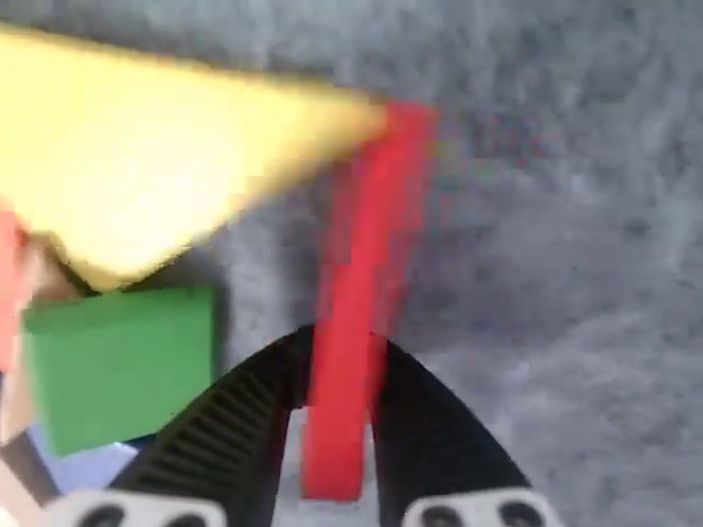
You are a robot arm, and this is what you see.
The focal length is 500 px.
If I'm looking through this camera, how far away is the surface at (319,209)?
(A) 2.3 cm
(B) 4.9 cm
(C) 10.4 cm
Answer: (C)
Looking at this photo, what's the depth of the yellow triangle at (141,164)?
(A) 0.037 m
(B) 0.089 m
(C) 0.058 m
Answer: (B)
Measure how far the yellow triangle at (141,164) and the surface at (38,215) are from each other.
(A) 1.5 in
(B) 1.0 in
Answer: (B)
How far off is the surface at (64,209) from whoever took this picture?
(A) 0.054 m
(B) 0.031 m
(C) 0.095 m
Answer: (C)
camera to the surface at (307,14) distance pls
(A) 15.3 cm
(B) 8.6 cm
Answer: (B)
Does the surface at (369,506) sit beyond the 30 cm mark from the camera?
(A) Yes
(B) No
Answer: (B)
